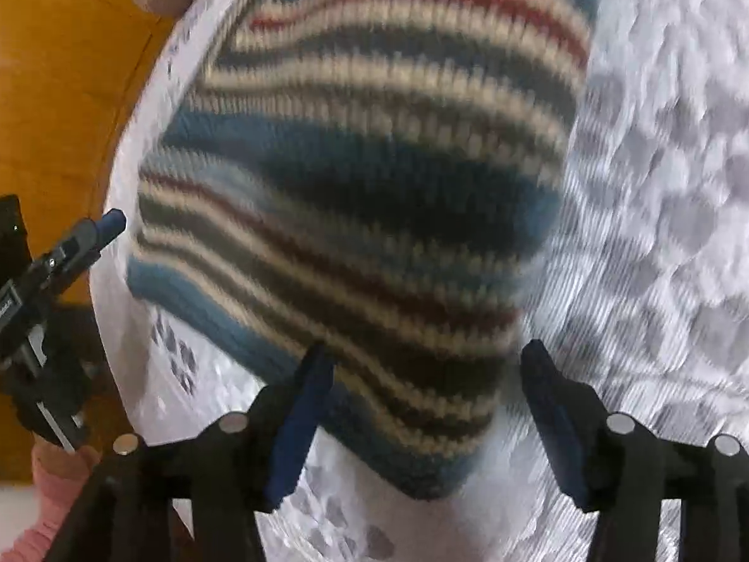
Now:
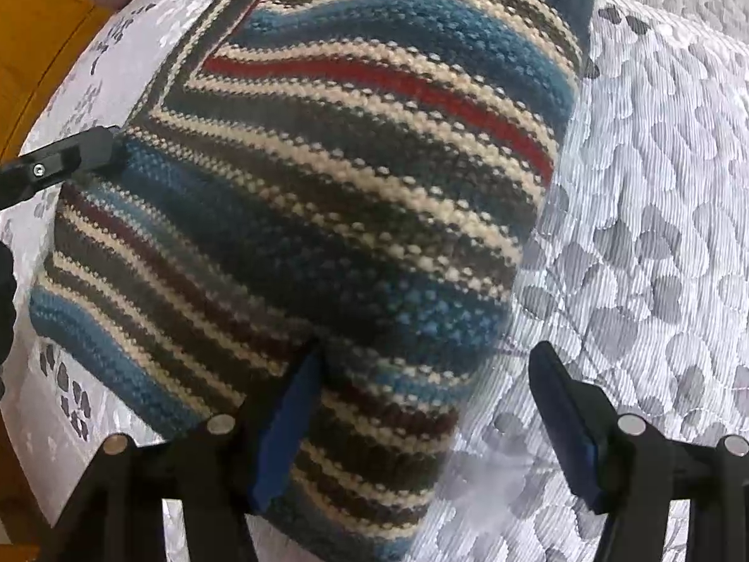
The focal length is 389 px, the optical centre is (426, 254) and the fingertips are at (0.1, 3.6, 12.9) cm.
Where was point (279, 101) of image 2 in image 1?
[311, 39]
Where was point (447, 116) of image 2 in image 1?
[453, 6]
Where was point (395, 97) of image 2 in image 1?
[403, 3]
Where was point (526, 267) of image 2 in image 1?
[588, 157]
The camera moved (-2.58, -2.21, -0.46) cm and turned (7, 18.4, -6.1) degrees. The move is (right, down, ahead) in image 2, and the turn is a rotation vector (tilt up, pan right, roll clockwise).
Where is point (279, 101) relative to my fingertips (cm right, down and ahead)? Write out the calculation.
Same point in image 1: (311, 39)
Lens distortion: significant, but it mostly cancels in the depth
With the camera's turn undone = (311, 39) rotated by (-7, -18.4, 6.1) degrees = (194, 53)
Shift in x = 194 - 279 = -85 px
Pixels from centre = 194 - 426 = -232 px
Depth = (focal length * move right - pixels from centre * move ahead) / shift = (389 * (-2.58) - (-232) * (-0.46)) / (-85) = (-1003.62 - 106.72) / (-85) = -1110.34 / (-85) = 13.1 cm
Right of the camera: about -5.5 cm
Down from the camera: about -5.8 cm
Offset = (right, down, depth) - fingertips = (-5.5, -5.8, 13.1) - (0.1, 3.6, 12.9) = (-5.6, -9.4, 0.2) cm
If I closed now, would that point be between the fingertips? no
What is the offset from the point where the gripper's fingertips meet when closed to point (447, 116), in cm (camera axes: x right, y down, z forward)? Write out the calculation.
Same point in image 1: (453, 6)
Lens distortion: significant, but it mostly cancels in the depth
With the camera's turn undone = (453, 6) rotated by (-7, -18.4, 6.1) degrees = (351, 62)
Shift in x = 351 - 447 = -96 px
Pixels from centre = 351 - 426 = -75 px
Depth = (focal length * move right - pixels from centre * move ahead) / shift = (389 * (-2.58) - (-75) * (-0.46)) / (-96) = (-1003.62 - 34.5) / (-96) = -1038.12 / (-96) = 10.8 cm
Right of the camera: about 0.6 cm
Down from the camera: about -4.0 cm
Offset = (right, down, depth) - fingertips = (0.6, -4.0, 10.8) - (0.1, 3.6, 12.9) = (0.5, -7.6, -2.1) cm
If I closed now, would that point be between the fingertips? no
